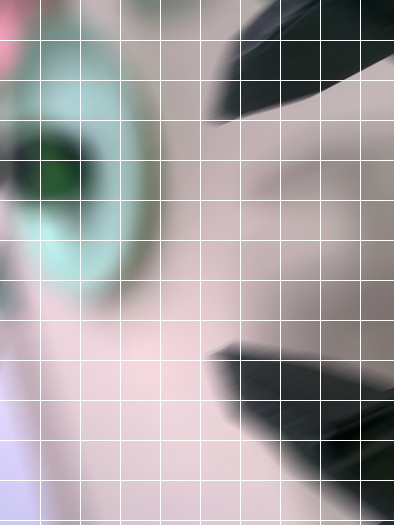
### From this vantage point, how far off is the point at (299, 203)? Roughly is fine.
~128 mm

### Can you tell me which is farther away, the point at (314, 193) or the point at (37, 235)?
the point at (37, 235)

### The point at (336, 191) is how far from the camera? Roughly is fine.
~115 mm

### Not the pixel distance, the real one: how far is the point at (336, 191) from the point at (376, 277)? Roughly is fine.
~33 mm

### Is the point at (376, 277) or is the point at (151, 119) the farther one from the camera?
the point at (151, 119)

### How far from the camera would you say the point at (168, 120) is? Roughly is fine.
~173 mm

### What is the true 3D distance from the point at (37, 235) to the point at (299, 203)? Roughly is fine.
~254 mm

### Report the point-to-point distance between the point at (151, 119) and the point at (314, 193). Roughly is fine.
~108 mm

